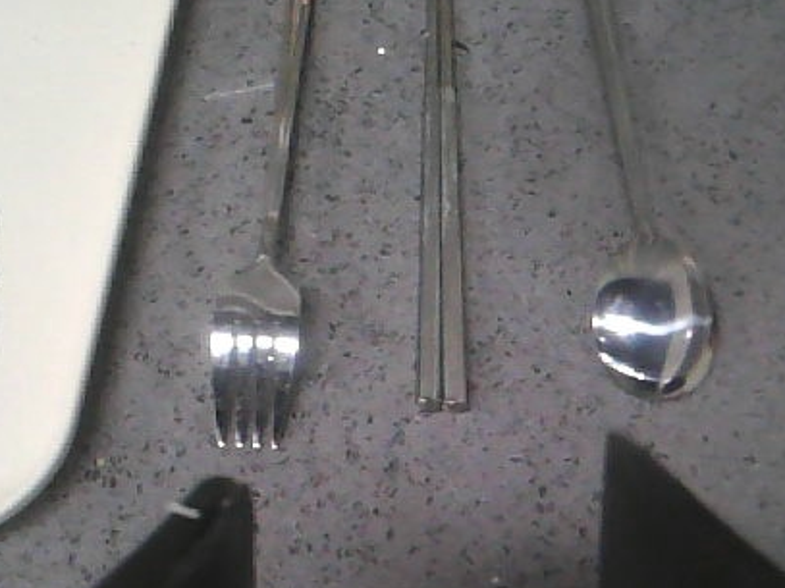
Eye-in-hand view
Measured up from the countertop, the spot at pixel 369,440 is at 0.000 m.
